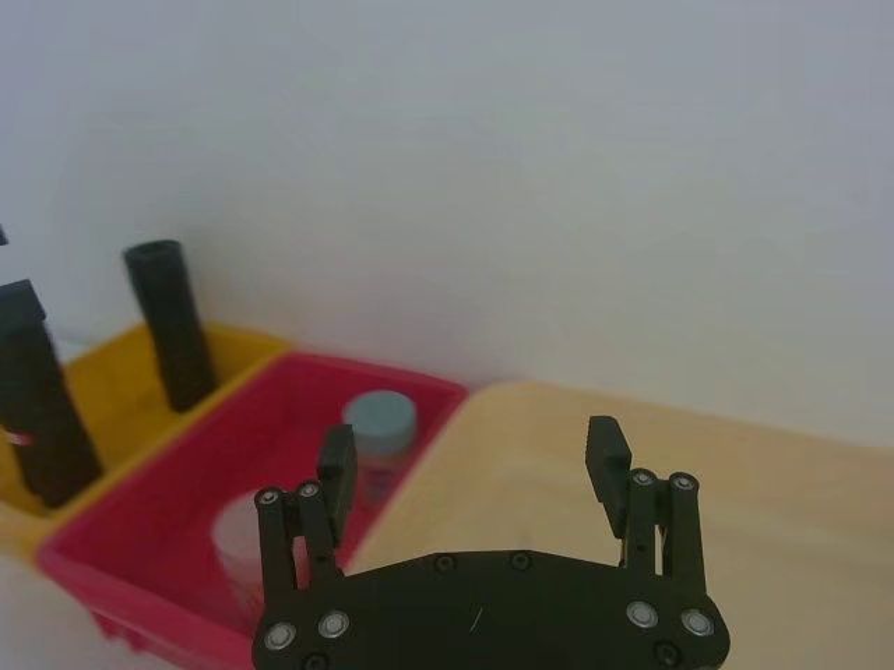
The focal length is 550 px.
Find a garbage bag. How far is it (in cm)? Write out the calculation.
Location: (169, 325)
Edges: (148, 332), (198, 316)
Size in the image = √((198 − 148)² + (332 − 316)²) = 52 px
Actual size ≈ 4.5 cm
Depth = focal length × actual size / size in the image = 550 × 4.5 / 52 = 47.6 cm
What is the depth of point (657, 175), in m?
0.320
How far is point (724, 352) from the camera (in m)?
0.354
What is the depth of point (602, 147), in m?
0.326
